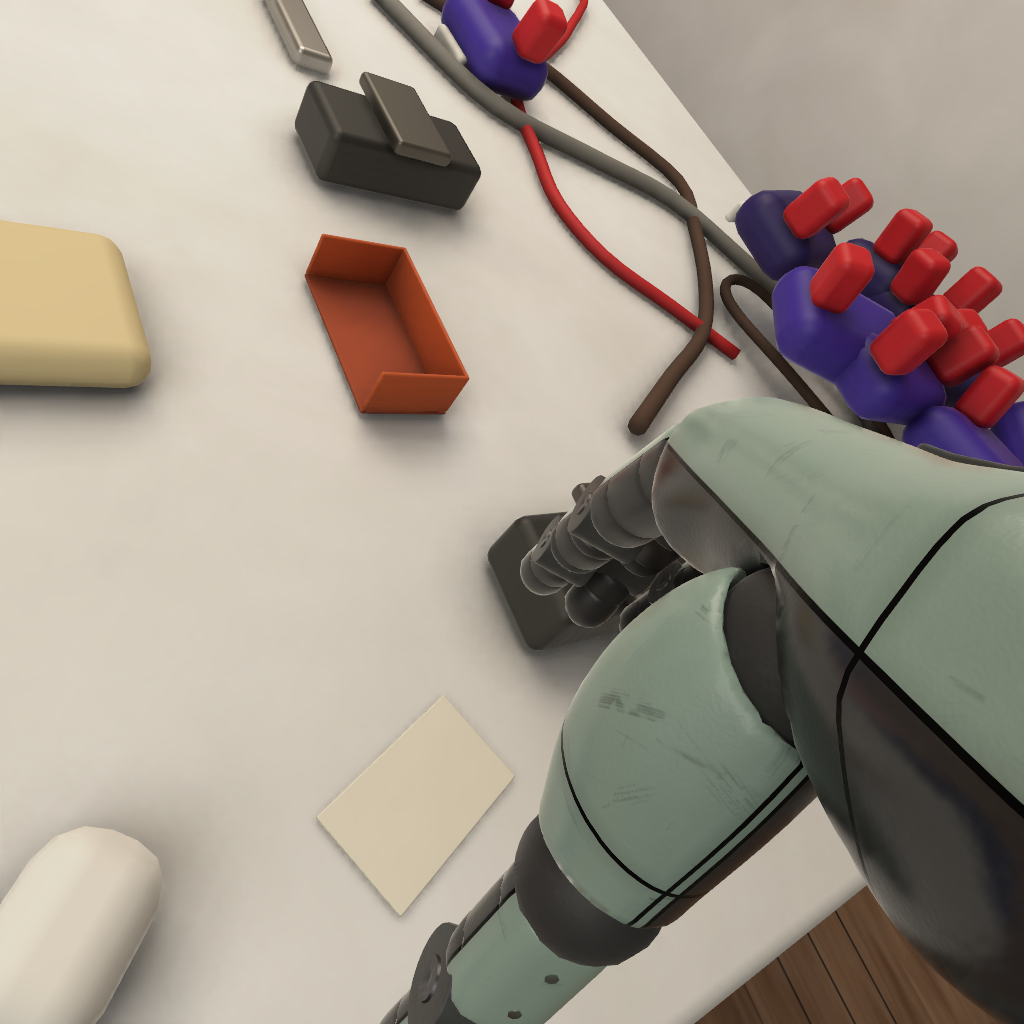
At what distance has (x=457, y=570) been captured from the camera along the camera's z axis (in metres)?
0.45

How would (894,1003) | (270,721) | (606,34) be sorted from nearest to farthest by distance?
(270,721)
(606,34)
(894,1003)

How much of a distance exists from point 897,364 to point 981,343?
10.7cm

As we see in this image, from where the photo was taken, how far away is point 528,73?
0.83 meters

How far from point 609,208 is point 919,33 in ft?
3.89

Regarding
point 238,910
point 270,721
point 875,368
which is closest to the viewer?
point 238,910

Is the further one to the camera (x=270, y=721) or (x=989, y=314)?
(x=989, y=314)

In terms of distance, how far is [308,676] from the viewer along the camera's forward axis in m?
0.36

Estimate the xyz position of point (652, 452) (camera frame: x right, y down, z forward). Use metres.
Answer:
(0.027, -0.012, 0.149)

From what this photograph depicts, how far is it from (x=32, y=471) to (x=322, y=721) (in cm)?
17.4

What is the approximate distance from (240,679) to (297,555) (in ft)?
0.24

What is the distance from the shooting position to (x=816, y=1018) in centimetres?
130.3

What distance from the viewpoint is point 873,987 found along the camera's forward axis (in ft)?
4.60

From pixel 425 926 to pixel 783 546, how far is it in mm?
303

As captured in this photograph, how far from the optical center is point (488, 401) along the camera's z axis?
21.67 inches

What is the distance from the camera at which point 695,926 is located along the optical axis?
39.5 cm

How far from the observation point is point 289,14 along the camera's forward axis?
686mm

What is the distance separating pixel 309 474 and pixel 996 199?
1.59m

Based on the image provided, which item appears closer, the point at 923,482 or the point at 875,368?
the point at 923,482

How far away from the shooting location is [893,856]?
64 mm

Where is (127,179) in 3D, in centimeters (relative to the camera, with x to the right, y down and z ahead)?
(-24.4, -21.1, 48.8)

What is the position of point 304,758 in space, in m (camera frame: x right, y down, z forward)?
(-0.092, 0.109, 0.340)
